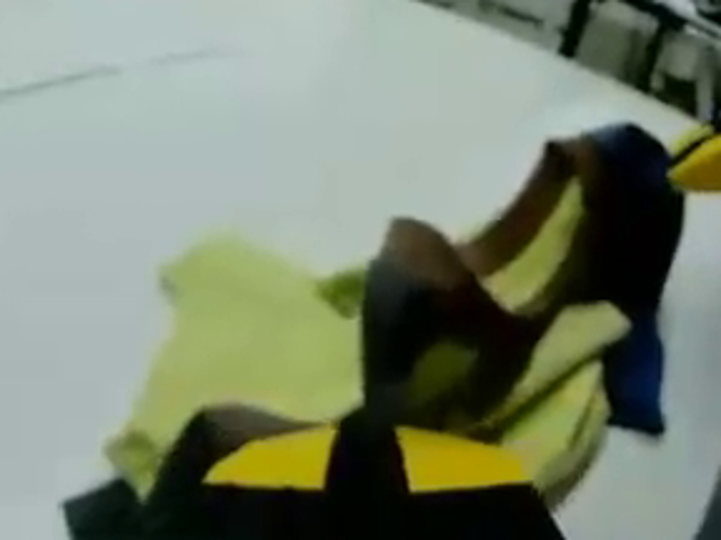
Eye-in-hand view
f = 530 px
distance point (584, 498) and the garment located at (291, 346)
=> around 14.3 centimetres
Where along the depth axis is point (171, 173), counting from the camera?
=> around 32.7 centimetres
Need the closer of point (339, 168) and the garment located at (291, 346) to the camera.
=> the garment located at (291, 346)
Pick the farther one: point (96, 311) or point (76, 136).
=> point (76, 136)
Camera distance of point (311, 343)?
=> around 23.5 centimetres
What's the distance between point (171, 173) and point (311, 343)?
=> around 16.6 centimetres
